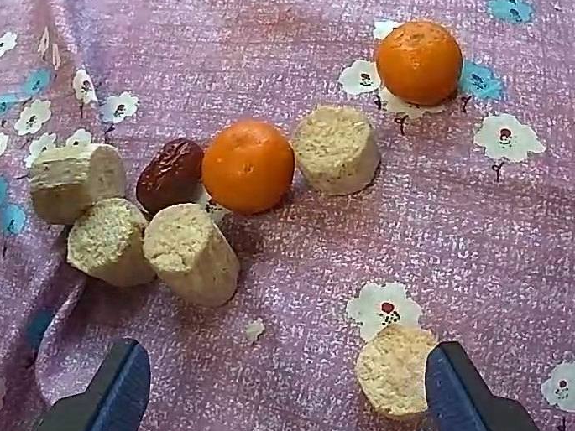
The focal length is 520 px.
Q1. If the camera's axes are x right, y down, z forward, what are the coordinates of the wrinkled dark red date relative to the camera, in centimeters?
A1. (-4.4, -1.2, 19.1)

